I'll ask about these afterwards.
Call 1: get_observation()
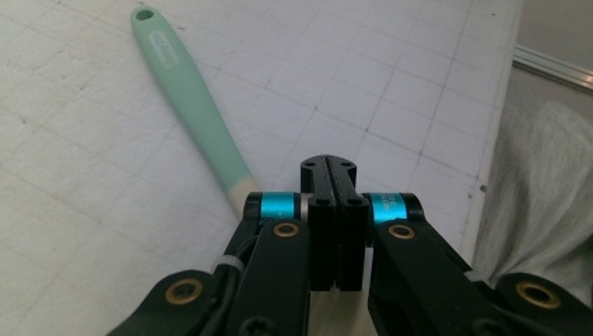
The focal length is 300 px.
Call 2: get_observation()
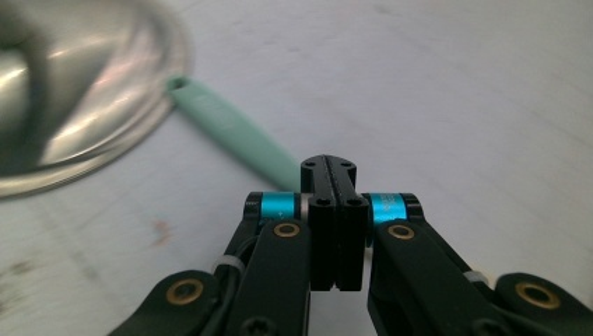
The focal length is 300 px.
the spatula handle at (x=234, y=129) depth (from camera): 15 cm
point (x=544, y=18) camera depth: 21 cm
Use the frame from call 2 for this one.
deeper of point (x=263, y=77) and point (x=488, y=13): point (x=488, y=13)
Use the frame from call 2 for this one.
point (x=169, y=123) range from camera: 14 cm
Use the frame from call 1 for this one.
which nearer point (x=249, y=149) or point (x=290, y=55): point (x=249, y=149)
